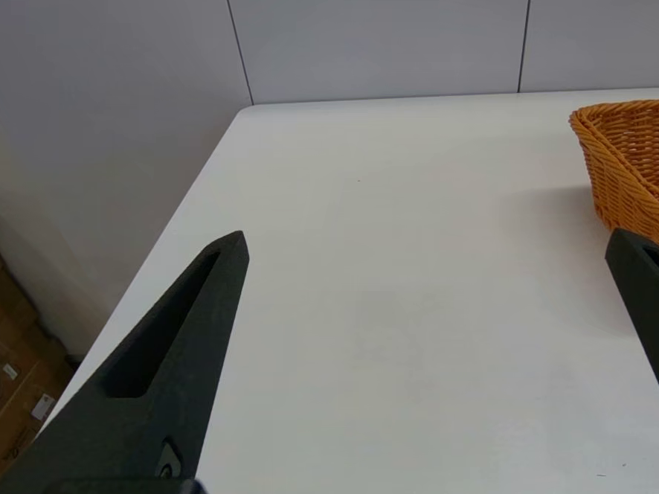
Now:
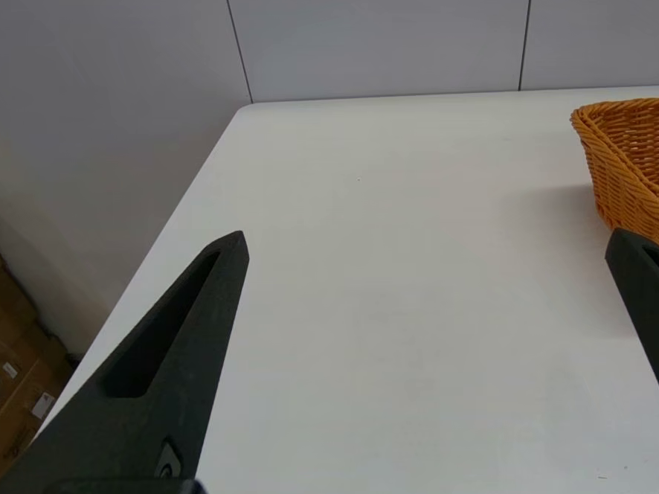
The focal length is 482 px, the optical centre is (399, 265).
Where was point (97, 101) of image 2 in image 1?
[97, 103]
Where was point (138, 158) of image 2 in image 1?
[139, 160]
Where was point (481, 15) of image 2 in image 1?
[480, 18]
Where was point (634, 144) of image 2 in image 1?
[633, 146]
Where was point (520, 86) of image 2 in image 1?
[519, 88]
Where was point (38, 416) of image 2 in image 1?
[38, 418]
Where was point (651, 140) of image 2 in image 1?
[650, 141]
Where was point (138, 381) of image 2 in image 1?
on the gripper
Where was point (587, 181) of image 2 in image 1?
[586, 182]
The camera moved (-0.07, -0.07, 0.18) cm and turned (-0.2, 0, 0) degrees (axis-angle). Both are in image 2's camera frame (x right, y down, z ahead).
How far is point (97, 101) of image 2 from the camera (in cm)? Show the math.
Match in image 1: (97, 103)
Lens distortion: small
Without the rotation = (97, 103) rotated by (0.2, 0, 0) degrees = (97, 101)
Parallax in x = 97 − 97 = 0 px, too small to triangulate
Estimated depth ≈ 70.7 cm
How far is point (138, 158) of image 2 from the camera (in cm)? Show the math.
Match in image 1: (139, 160)
Lens distortion: small
Without the rotation = (139, 160) rotated by (0.2, 0, 0) degrees = (139, 158)
Parallax in x = 139 − 138 = 1 px, too small to triangulate
Estimated depth ≈ 77.4 cm
